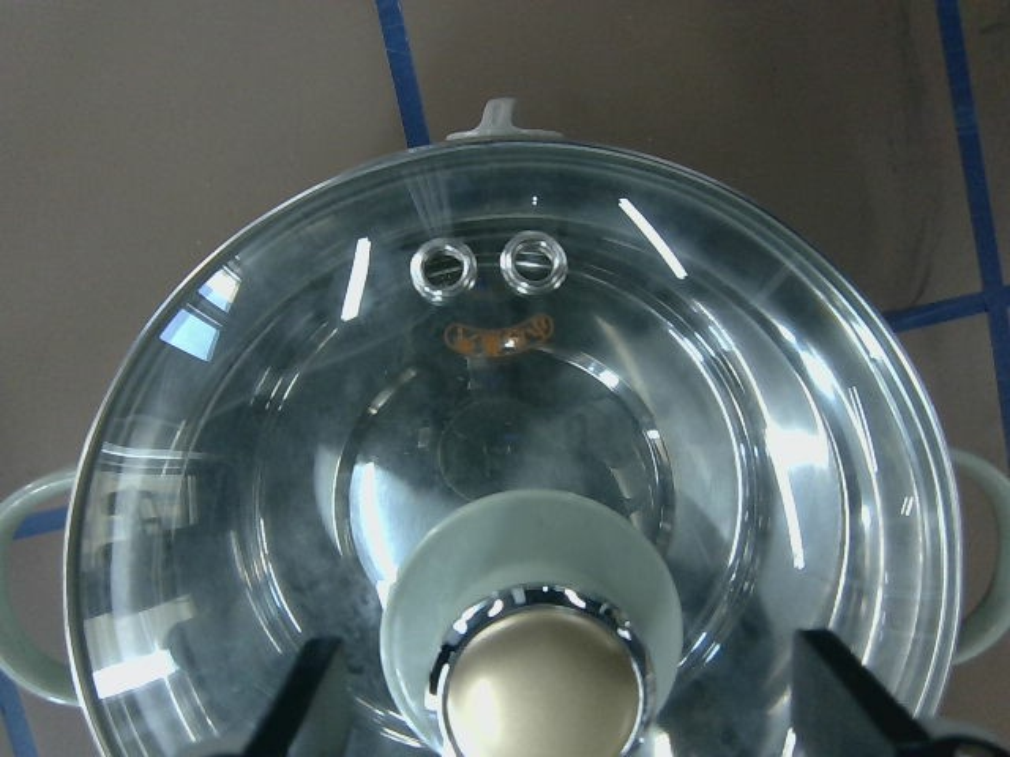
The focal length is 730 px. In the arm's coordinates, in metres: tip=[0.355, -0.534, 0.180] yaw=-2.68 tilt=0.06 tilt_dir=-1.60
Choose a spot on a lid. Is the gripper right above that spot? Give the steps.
Lid: at (527, 379)
Where the gripper would land: (564, 647)
Gap right in the picture ≈ -0.002 m
Gap up in the picture ≈ 0.055 m
Picture right, in the arm's axes = (cos(yaw), sin(yaw)) = (cos(-2.68), sin(-2.68)) = (-0.895, -0.445)
Picture up, in the arm's axes = (-sin(yaw), cos(yaw)) = (0.445, -0.895)
Move = gap right × picture right + gap up × picture up = -0.002 × (-0.895, -0.445) + 0.055 × (0.445, -0.895) = (0.026, -0.048) m
Target = tip + move = (0.355, -0.534) + (0.026, -0.048) = (0.381, -0.582) m
Distance to move = √(0.026² + (-0.048)²) = 0.055 m
Lined up (within 0.02 m)? 0.055 ≥ 0.02, so no
